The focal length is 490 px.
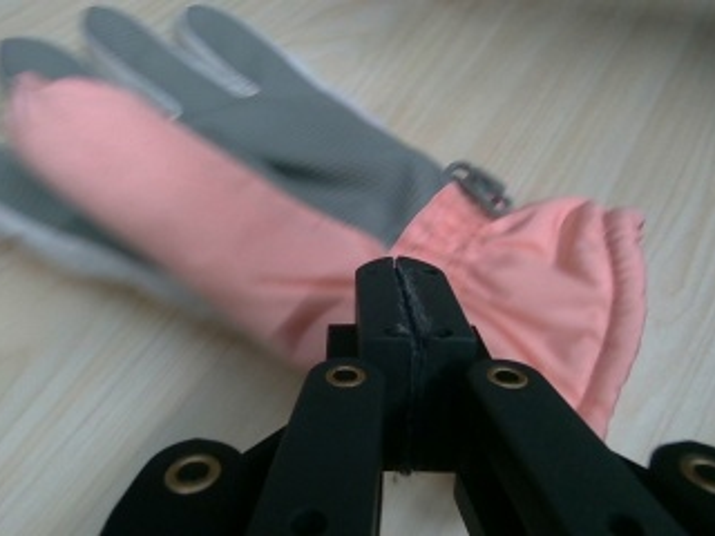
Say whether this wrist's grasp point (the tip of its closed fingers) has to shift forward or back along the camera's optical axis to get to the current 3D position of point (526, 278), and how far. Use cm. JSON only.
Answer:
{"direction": "forward", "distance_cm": 3.6}

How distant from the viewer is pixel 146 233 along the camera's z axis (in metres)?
0.136

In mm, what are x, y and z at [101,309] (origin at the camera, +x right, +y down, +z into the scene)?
(-81, 13, 152)

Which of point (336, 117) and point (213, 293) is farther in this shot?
point (336, 117)

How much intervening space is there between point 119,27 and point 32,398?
0.134 m

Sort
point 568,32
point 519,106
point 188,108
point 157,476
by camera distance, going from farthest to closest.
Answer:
point 568,32 → point 519,106 → point 188,108 → point 157,476

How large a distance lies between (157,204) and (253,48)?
0.087 m

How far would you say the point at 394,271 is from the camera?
10.9 cm

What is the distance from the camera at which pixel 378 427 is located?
6.1 cm

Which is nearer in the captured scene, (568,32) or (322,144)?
(322,144)

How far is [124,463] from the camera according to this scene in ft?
0.445

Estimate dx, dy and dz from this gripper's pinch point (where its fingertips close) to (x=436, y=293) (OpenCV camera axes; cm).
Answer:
(0.6, -0.1, -1.7)

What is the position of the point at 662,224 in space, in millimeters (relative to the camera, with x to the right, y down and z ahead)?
(124, -18, 196)

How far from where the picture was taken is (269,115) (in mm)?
175

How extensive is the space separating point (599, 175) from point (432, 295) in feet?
0.478

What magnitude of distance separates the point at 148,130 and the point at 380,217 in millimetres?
77

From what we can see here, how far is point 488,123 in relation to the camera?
0.678ft

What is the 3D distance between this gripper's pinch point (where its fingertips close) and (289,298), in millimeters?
26

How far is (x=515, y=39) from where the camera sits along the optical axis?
9.11 inches

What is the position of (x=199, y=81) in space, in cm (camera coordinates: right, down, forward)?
(-5.9, -7.0, 18.0)

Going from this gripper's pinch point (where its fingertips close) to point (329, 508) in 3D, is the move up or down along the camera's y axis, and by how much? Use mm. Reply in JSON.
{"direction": "down", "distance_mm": 18}

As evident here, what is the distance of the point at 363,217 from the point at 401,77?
0.270ft

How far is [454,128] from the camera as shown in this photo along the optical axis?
7.99 inches

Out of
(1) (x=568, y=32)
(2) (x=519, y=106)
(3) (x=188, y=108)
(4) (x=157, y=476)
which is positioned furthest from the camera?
(1) (x=568, y=32)

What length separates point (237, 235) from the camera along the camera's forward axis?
12.8cm

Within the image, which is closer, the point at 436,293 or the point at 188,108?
the point at 436,293

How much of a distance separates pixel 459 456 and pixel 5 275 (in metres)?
0.151
